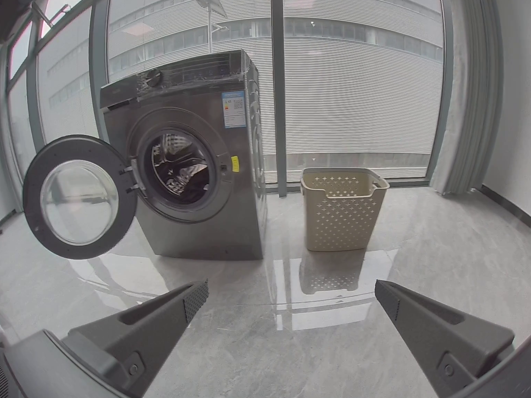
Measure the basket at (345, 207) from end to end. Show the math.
Physical size ≈ 41.8 cm
Opposite edges: (345, 168), (345, 250)
Size in pixels = 250 − 168 = 82 px
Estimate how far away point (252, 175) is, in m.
0.61
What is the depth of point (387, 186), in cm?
69.9
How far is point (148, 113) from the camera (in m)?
0.48
